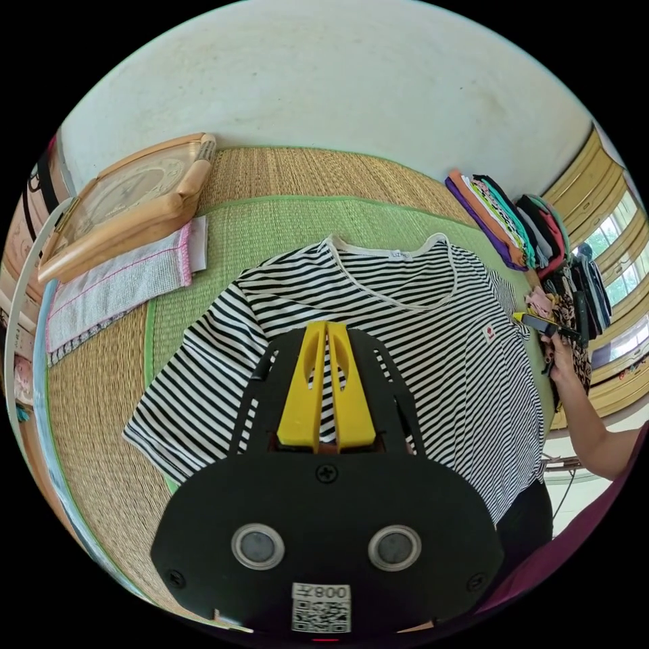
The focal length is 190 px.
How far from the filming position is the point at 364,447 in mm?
62

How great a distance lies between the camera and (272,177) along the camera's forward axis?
37.2 cm

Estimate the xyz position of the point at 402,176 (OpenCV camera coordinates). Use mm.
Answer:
(292, -594, 562)

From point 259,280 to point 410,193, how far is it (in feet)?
2.021

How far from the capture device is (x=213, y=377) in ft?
0.680

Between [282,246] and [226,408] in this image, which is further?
[282,246]

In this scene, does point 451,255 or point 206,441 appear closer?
point 206,441

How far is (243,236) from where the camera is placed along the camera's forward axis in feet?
0.960

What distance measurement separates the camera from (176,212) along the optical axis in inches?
7.83

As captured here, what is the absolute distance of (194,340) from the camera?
0.205m

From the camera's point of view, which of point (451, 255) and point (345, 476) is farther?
point (451, 255)

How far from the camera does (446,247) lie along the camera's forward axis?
42.6cm

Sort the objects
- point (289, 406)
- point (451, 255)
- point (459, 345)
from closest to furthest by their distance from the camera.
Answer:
1. point (289, 406)
2. point (459, 345)
3. point (451, 255)

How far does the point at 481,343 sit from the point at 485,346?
18mm

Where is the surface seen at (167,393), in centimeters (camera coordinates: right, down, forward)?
(-20.1, 8.0, 18.0)

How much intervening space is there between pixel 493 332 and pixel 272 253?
1.793 feet

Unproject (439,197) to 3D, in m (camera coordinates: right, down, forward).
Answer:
(0.470, -0.556, 0.603)

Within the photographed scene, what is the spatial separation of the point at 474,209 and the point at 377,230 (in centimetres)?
75.1

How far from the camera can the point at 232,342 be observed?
0.732ft

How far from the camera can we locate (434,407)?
27.0 centimetres

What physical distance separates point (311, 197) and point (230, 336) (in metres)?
0.351

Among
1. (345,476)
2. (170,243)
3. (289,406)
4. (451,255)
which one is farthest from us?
(451,255)

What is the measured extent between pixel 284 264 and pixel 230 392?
0.198m
